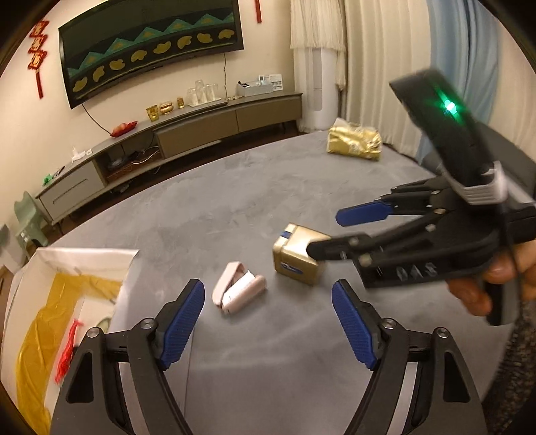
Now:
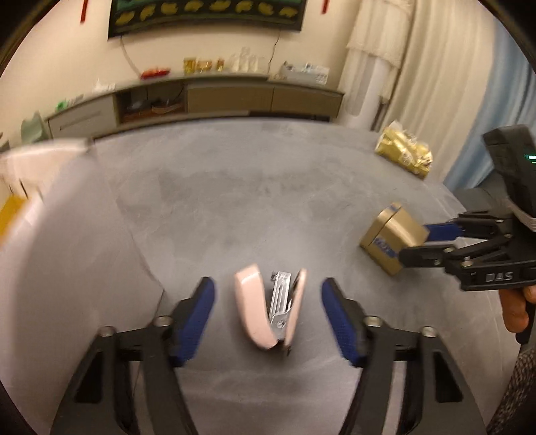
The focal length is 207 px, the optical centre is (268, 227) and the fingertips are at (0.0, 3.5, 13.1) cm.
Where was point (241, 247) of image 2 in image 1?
[223, 268]
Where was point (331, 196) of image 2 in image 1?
[285, 211]
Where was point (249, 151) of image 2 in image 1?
[217, 192]
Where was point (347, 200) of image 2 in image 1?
[299, 209]
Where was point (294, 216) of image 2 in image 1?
[257, 236]
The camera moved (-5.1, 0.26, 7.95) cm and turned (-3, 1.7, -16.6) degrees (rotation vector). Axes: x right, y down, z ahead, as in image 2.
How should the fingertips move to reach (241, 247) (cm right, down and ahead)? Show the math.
Match in image 1: (223, 268)
Lens distortion: small
Corrected for the turn = (223, 268) rotated by (3, -1.7, 16.6) degrees = (209, 242)
Parallax in x = 209 - 241 = -32 px
Pixels from centre = 209 - 268 = -59 px
Depth = (focal length * move right - pixels from centre * move ahead) / parallax = (207 * (-5.1) - (-59) * 7.95) / (-32) = (-1055.7 - (-469.05)) / (-32) = -586.65 / (-32) = 18.3 cm
Right of the camera = (x - centre x) * depth / focal length = (241 - 268) * 18.3 / 207 = -2.4 cm
Down from the camera = (y - centre y) * depth / focal length = (247 - 227) * 18.3 / 207 = 1.8 cm
Offset = (right, down, depth) - fingertips = (-2.4, 1.8, 18.3) - (0.0, 3.5, 13.1) = (-2.4, -1.7, 5.2) cm
Between the fingers? no
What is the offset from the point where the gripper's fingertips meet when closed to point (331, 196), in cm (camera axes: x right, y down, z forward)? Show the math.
Match in image 1: (285, 211)
Lens distortion: small
Corrected for the turn = (285, 211) rotated by (3, -1.7, 16.6) degrees = (284, 205)
Parallax in x = 284 - 331 = -47 px
Pixels from centre = 284 - 268 = 16 px
Depth = (focal length * move right - pixels from centre * move ahead) / parallax = (207 * (-5.1) - 16 * 7.95) / (-47) = (-1055.7 - 127.2) / (-47) = -1182.9 / (-47) = 25.2 cm
Right of the camera ≈ 8.0 cm
Down from the camera ≈ -3.8 cm
Offset = (right, down, depth) - fingertips = (8.0, -3.8, 25.2) - (0.0, 3.5, 13.1) = (8.0, -7.3, 12.1) cm
Between the fingers? no
